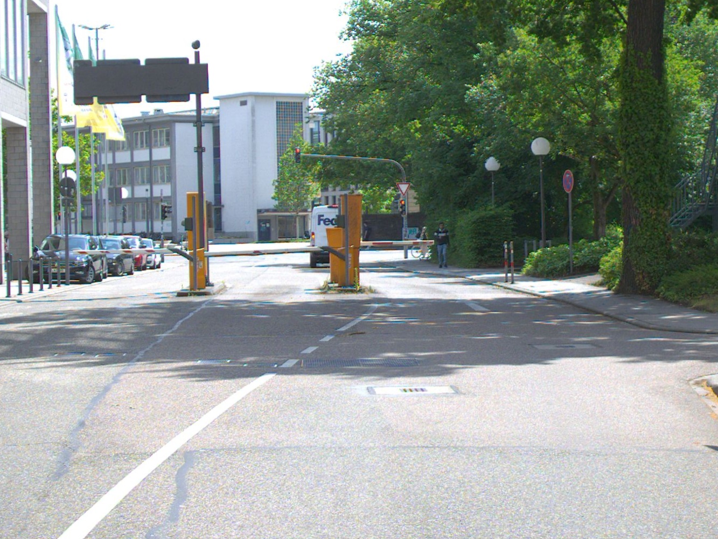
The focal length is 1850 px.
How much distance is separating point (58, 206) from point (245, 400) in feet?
161

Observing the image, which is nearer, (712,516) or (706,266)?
(712,516)

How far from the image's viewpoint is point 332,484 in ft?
35.5

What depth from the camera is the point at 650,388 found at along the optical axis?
1712cm

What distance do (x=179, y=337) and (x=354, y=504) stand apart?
15.1 m

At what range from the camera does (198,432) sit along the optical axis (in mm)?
13520

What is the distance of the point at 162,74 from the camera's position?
43.7 m

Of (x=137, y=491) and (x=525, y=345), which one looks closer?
(x=137, y=491)

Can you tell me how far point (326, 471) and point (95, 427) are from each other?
323cm

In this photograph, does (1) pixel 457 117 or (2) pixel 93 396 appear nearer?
(2) pixel 93 396

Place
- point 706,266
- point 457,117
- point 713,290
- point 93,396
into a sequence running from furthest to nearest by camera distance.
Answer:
point 457,117
point 706,266
point 713,290
point 93,396

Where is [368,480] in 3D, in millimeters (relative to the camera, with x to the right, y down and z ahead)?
(57, 1231, 10855)

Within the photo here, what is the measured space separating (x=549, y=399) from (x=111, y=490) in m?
6.47

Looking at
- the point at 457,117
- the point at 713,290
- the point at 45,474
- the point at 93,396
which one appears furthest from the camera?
the point at 457,117

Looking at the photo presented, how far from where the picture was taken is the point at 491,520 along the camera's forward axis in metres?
9.41

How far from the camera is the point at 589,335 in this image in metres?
24.6

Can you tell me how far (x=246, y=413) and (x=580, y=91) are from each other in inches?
1461

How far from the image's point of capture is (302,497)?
10187 millimetres

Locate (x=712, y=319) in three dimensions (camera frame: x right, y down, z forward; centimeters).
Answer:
(524, 73, 2730)

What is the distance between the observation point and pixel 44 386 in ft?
58.3

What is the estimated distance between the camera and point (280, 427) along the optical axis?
1388 cm

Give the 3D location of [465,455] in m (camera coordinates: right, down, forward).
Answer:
(0.70, 1.21, 12.09)

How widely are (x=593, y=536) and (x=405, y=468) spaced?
8.69ft
